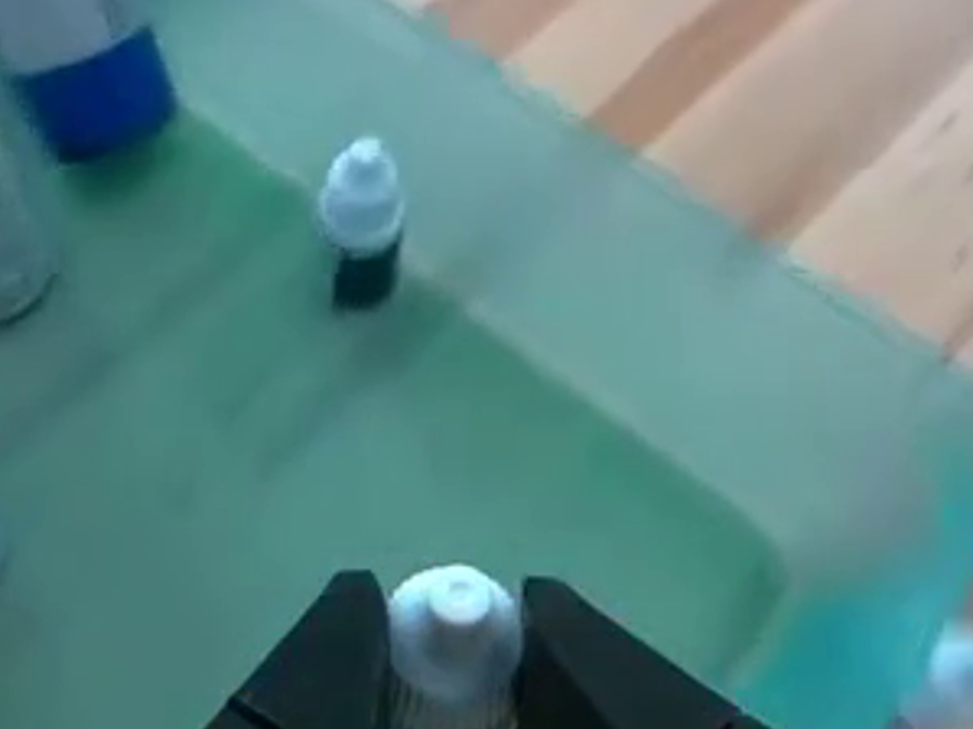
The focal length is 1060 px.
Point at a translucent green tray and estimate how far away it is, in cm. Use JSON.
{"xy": [619, 414], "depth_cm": 24.4}
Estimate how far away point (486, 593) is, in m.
0.10
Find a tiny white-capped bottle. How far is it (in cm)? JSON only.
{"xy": [359, 193], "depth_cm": 21.4}
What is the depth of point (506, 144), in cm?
27.1
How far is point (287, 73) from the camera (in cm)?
27.6
